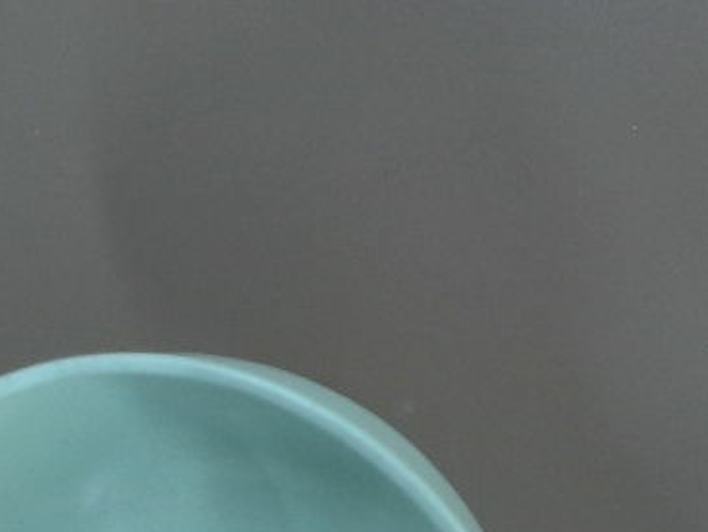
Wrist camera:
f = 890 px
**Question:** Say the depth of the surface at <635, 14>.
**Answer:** 33.5 cm

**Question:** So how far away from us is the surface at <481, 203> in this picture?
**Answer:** 35.3 cm

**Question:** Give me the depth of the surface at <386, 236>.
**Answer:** 36.4 cm

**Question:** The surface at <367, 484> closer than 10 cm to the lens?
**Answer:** nope

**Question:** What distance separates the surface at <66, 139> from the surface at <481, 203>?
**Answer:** 18.3 cm

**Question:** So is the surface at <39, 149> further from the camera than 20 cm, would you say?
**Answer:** yep

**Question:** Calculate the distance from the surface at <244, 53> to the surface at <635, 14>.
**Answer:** 16.0 cm

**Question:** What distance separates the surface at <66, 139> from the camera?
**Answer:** 40.2 cm

